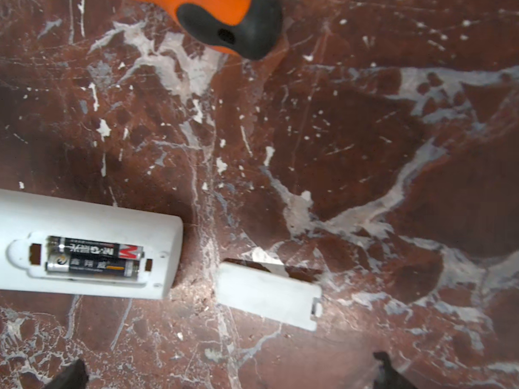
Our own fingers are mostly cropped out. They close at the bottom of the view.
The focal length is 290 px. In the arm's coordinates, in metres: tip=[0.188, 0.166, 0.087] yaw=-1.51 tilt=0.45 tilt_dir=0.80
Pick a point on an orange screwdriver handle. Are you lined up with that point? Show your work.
Orange screwdriver handle: at (225, 13)
Going straight down, the gripper lands at: (262, 291)
Offset right in the image ≈ -0.013 m
Offset up in the image ≈ 0.127 m
Image right, in the arm's axes = (cos(yaw), sin(yaw)) = (cos(-1.51), sin(-1.51)) = (0.061, -0.998)
Image up, in the arm's axes = (-sin(yaw), cos(yaw)) = (0.998, 0.061)
Move = offset right × image right + offset up × image up = -0.013 × (0.061, -0.998) + 0.127 × (0.998, 0.061) = (0.126, 0.021) m
Goal = tip + move = (0.188, 0.166) + (0.126, 0.021) = (0.314, 0.187) m
Distance to move = √(0.126² + 0.021²) = 0.128 m
Lined up (within 0.02 m)? 0.128 ≥ 0.02, so no
